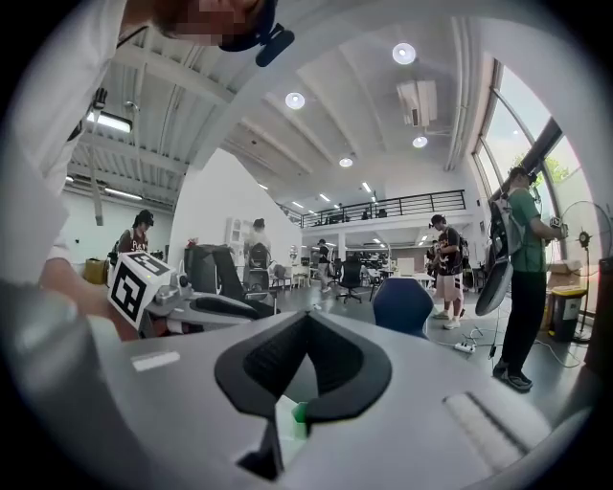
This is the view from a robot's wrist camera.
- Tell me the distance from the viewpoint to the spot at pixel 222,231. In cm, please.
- 301.3 cm
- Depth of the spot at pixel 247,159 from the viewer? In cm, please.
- 645.8 cm
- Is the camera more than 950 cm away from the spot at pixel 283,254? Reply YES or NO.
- NO
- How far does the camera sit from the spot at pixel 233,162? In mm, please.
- 3280 mm
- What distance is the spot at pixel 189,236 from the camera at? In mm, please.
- 2004 mm
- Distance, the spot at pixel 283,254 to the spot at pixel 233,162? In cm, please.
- 317.8 cm
